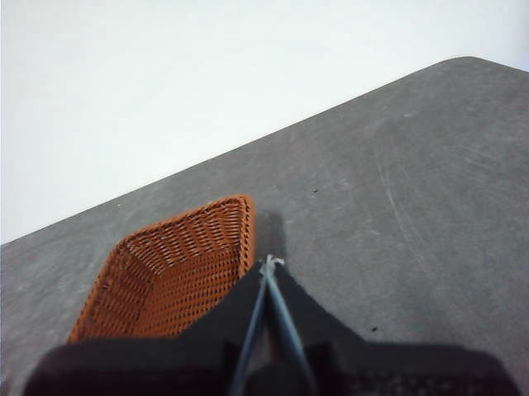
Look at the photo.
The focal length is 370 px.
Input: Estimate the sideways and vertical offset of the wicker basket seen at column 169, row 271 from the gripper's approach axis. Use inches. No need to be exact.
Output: You'd move 5in to the left and 7in down.
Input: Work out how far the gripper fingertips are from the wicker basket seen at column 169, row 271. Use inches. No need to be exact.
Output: Distance is 15in.
